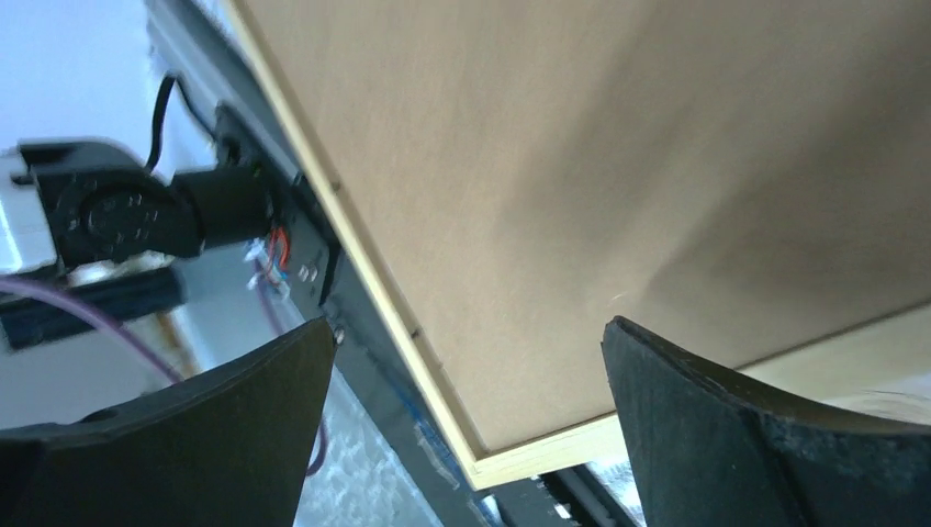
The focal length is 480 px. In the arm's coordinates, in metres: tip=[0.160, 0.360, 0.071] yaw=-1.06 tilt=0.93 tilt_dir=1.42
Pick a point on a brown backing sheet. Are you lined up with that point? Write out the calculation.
Brown backing sheet: pixel (641, 159)
Going straight down, the gripper lands at: (593, 272)
Error right in the picture ≈ 0.015 m
Error up in the picture ≈ 0.047 m
Picture right, in the arm's axes = (cos(yaw), sin(yaw)) = (cos(-1.06), sin(-1.06)) = (0.489, -0.872)
Picture up, in the arm's axes = (-sin(yaw), cos(yaw)) = (0.872, 0.489)
Move = error right * picture right + error up * picture up = 0.015 * (0.489, -0.872) + 0.047 * (0.872, 0.489) = (0.048, 0.010) m
Goal = tip + move = (0.160, 0.360) + (0.048, 0.010) = (0.208, 0.370) m
Distance to move = sqrt(0.048^2 + 0.010^2) = 0.049 m
Lined up (within 0.02 m)? 0.049 >= 0.02, so no
